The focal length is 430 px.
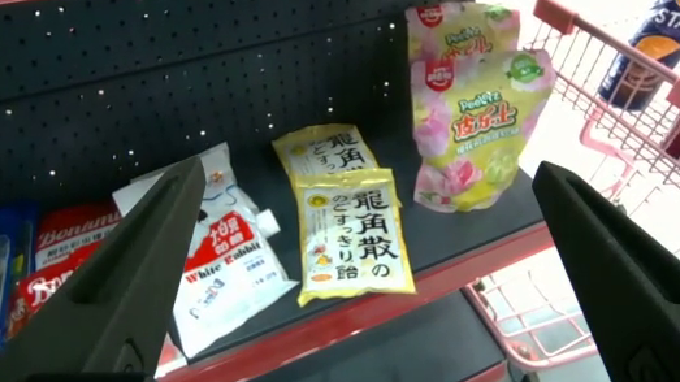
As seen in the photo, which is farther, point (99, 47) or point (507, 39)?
point (507, 39)

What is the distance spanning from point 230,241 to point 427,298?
0.806ft

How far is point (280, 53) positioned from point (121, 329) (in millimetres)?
523

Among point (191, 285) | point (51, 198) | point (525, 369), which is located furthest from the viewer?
point (525, 369)

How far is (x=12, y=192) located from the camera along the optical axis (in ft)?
1.743

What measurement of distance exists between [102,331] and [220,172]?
49.0 cm

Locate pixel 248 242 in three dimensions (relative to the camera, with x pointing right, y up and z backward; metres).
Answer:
(-0.103, -0.059, -0.486)

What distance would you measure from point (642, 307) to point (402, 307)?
1.452ft

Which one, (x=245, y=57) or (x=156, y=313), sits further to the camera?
(x=245, y=57)

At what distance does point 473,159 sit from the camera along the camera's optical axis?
20.46 inches

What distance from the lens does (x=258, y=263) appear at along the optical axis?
47.7cm

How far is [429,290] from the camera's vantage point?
1.709 ft

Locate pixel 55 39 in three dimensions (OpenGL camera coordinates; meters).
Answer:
(-0.297, 0.158, -0.443)

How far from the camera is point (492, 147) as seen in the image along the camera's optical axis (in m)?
0.518

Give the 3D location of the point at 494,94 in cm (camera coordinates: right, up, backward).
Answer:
(17.5, 10.9, -48.4)

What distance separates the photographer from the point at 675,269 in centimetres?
8.6

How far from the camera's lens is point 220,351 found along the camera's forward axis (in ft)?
1.447

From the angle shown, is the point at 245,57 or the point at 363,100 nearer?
the point at 245,57

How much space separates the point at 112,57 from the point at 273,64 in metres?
0.189

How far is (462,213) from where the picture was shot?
568mm

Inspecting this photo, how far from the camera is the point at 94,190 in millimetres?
577

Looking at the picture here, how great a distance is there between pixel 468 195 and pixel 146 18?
1.416 ft

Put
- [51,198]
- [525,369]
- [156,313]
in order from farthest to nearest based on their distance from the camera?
[525,369] → [51,198] → [156,313]
